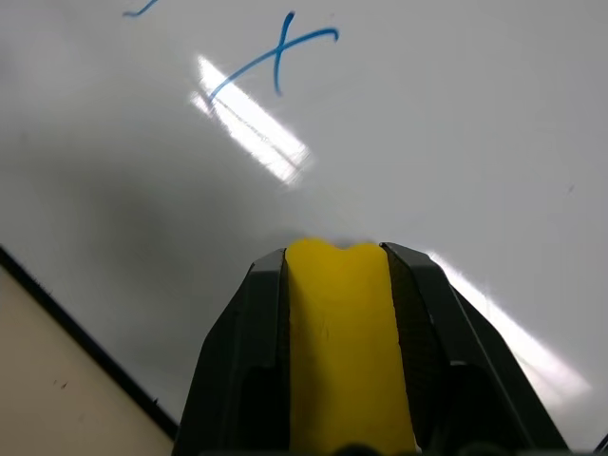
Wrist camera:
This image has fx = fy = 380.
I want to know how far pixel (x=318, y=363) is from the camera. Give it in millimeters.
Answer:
81 millimeters
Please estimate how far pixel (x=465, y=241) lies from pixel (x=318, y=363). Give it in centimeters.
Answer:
6.1 centimeters
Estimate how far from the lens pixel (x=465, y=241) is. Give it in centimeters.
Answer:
11.3 centimeters
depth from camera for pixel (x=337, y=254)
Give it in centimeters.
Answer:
9.4 centimeters
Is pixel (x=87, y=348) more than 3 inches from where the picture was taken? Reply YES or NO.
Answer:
YES
